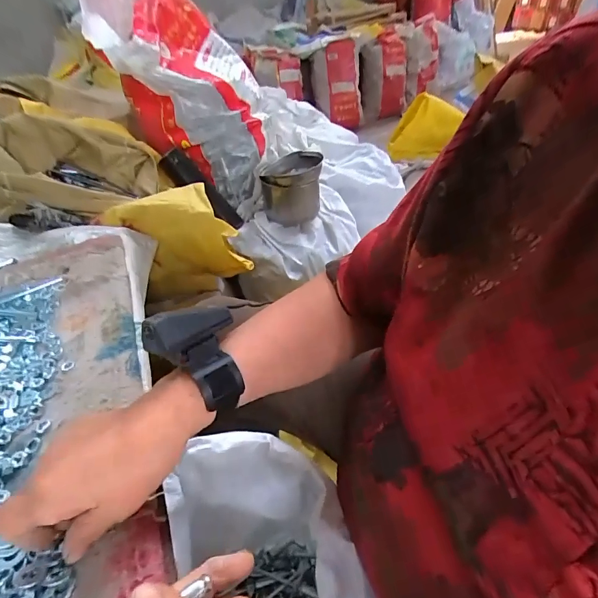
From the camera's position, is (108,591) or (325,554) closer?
(108,591)

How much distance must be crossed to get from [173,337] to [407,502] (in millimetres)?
210

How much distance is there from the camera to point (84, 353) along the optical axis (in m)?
0.424

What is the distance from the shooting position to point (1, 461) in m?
0.337

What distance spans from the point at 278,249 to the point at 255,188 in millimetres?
221

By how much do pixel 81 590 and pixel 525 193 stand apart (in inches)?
15.07

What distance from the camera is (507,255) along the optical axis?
219 millimetres

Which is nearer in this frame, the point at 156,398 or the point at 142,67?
the point at 156,398

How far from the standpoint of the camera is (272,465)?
0.430 m

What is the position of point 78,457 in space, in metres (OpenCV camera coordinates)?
(-0.149, 0.108, 0.262)

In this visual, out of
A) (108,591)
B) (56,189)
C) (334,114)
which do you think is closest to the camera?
(108,591)

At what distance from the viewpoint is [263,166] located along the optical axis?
0.931 meters

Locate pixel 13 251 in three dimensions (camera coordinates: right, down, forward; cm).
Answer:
(-44.7, -7.5, 60.4)

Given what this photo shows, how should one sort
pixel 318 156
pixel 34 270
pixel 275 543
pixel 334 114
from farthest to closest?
pixel 334 114, pixel 318 156, pixel 275 543, pixel 34 270

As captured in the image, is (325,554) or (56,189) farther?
(56,189)

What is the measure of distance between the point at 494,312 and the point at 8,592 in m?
0.359

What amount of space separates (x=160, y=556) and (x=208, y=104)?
0.869m

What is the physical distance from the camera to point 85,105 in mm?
1034

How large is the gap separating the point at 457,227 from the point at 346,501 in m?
0.281

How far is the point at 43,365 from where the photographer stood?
414mm

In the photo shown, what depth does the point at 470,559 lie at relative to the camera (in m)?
0.209

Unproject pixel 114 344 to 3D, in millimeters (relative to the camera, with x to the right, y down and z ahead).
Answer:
(-202, 50, 424)

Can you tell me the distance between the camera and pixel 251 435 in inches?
16.65
